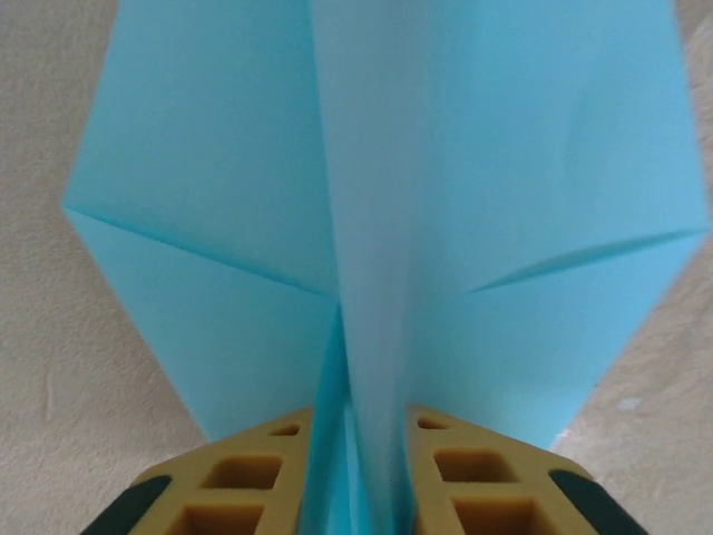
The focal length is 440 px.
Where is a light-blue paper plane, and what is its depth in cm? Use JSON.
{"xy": [354, 208], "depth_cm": 8.2}
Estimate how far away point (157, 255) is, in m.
0.08
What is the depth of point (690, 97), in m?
0.08
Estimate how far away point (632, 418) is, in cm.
9.9
